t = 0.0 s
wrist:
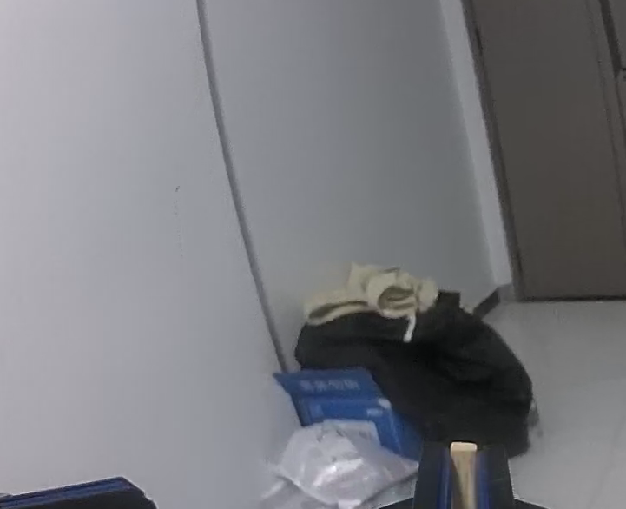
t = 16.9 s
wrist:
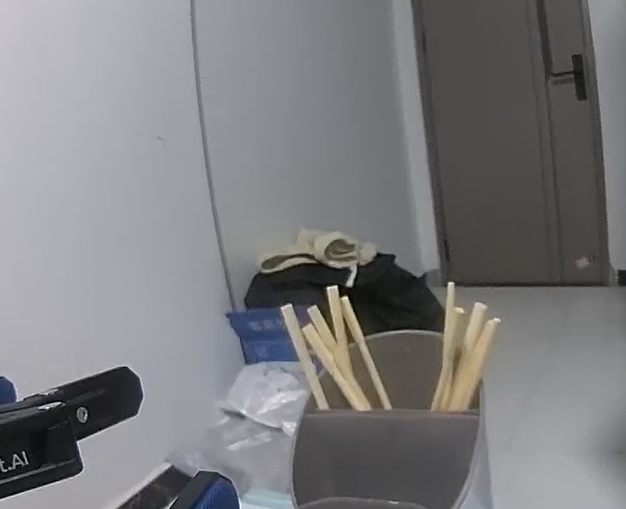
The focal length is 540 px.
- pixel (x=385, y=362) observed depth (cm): 32
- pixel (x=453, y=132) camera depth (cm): 255
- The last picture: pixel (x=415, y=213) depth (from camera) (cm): 266
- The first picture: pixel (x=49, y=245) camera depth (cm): 95
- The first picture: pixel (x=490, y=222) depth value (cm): 239
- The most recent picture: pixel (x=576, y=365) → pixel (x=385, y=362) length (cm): 145
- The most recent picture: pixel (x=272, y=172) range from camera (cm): 171
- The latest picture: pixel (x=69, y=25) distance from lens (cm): 107
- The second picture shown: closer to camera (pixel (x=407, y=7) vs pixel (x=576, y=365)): pixel (x=576, y=365)
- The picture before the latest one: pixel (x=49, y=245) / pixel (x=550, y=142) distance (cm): 201
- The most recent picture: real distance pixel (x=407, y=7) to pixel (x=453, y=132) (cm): 70
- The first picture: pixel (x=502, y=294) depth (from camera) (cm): 246
